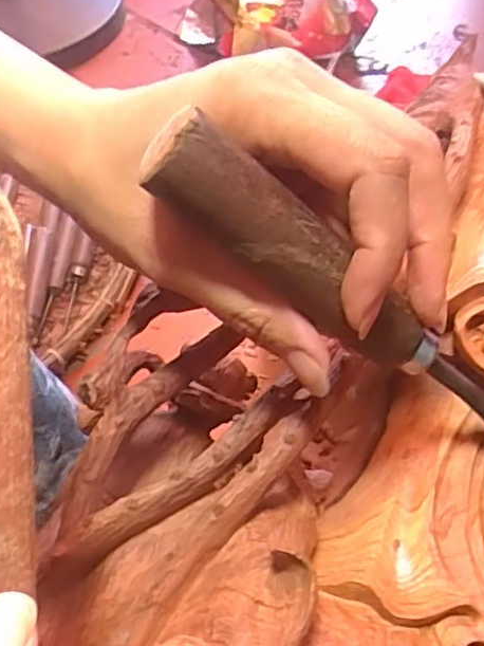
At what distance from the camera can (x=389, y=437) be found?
25.9cm

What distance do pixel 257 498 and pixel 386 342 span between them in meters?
0.07

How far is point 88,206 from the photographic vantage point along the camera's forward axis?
208 millimetres

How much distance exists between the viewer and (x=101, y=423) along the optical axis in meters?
0.23

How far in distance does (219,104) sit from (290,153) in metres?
0.02

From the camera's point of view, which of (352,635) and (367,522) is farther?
(367,522)

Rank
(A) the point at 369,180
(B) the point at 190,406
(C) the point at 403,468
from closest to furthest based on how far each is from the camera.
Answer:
(A) the point at 369,180 → (C) the point at 403,468 → (B) the point at 190,406

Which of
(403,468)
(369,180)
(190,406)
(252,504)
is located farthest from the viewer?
(190,406)

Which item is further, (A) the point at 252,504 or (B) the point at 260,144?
(A) the point at 252,504

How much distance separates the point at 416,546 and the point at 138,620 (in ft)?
0.30

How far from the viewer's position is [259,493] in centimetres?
21.5

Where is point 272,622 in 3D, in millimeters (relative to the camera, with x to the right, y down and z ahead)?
(9, 84, 181)

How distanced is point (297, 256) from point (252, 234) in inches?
0.57

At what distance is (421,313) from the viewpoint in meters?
0.20

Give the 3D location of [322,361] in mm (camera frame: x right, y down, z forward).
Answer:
(24, 12, 197)

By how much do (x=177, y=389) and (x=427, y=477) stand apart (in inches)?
3.75

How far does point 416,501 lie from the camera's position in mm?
230

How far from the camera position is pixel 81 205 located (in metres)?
0.21

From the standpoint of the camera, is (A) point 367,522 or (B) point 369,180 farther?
(A) point 367,522

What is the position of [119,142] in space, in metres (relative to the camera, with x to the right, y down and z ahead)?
(-0.036, -0.052, 0.198)

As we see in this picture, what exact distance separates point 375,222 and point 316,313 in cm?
3.4

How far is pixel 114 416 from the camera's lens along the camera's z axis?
23.3cm

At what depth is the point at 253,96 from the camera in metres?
0.18
